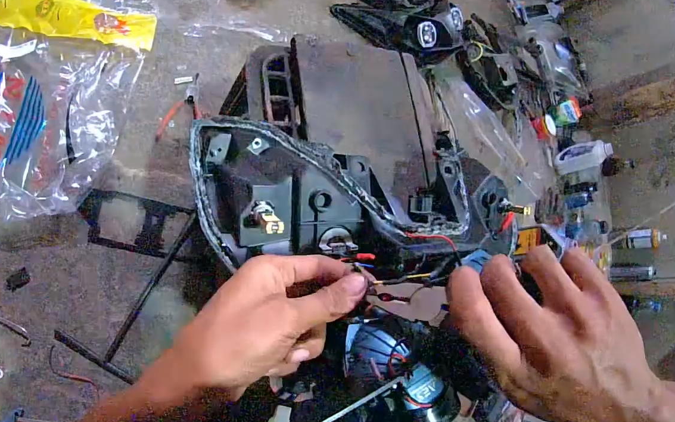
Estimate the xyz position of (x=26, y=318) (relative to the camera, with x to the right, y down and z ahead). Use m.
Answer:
(-0.481, 0.173, 0.401)

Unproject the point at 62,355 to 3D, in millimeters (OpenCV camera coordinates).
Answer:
(-424, 232, 421)

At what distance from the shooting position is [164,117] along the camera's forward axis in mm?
574

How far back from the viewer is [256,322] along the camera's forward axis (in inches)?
7.46

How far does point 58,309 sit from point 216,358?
1.504 feet

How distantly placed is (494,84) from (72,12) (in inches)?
40.72

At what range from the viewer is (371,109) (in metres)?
0.42

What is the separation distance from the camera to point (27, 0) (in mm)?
400

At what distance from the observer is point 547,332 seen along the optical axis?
14.9 centimetres

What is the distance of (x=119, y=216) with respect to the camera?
50.9cm

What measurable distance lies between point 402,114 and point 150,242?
42.5cm

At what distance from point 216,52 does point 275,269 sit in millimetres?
573

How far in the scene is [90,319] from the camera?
459mm

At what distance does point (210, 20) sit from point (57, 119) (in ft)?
1.23

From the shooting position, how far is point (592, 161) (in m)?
1.02

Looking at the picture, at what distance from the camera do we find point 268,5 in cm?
72.8

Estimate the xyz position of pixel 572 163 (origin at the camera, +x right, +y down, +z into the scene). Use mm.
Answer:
(818, -160, 1069)
